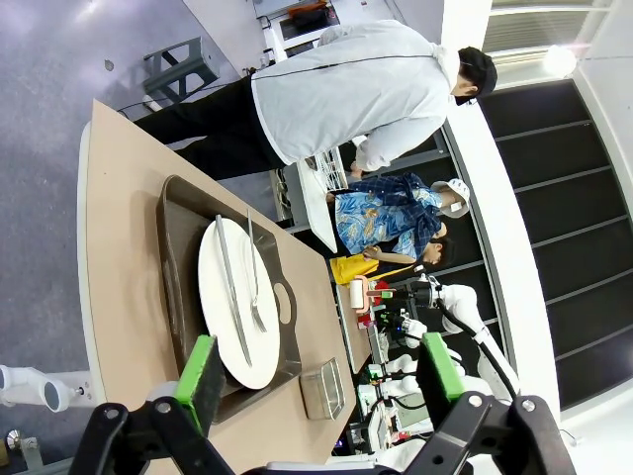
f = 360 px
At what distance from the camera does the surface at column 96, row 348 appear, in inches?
9.8 inches
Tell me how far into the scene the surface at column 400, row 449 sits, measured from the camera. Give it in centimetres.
108.3 centimetres
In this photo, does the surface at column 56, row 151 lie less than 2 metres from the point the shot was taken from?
yes
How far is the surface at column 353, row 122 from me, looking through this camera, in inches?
42.6 inches
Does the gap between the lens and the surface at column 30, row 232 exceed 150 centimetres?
no
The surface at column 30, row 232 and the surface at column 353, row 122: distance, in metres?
1.161 metres
